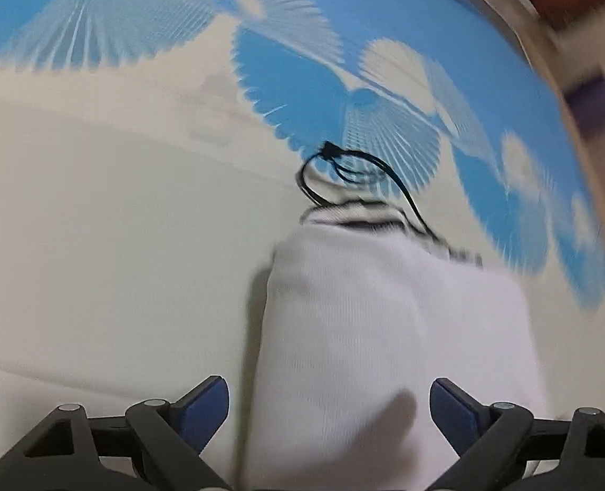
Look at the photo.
Please verify whether the lens is less than 30 in from the black drawstring seen at 344,170.
Answer:
Yep.
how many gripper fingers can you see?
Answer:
two
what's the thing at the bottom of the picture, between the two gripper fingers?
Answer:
a white drawstring pouch
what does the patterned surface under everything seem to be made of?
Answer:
it looks like it's made of fabric.
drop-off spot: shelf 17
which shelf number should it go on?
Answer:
it should go on shelf 17.
